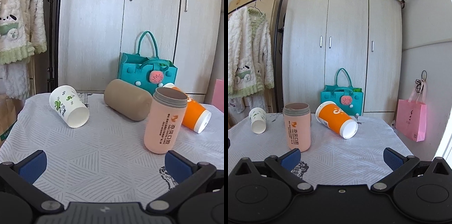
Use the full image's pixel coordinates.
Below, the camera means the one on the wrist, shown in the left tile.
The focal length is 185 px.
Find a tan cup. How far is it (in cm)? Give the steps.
Pixel: (127, 103)
Endpoints: (121, 113), (134, 85)
Size in pixels = sqrt((134 - 121)^2 + (113 - 85)^2) = 31 px
Physical size: about 7.5 cm
Distance from the camera = focal length * physical size / size in pixels = 185 * 7.5 / 31 = 44.8 cm
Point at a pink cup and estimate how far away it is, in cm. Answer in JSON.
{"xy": [164, 121], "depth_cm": 29.2}
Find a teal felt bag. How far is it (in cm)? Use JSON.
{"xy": [147, 70], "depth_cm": 87.6}
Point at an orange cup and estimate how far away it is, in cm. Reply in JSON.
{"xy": [194, 111], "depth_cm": 39.7}
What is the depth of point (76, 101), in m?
0.38
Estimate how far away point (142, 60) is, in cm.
98.9
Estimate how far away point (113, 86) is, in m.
0.45
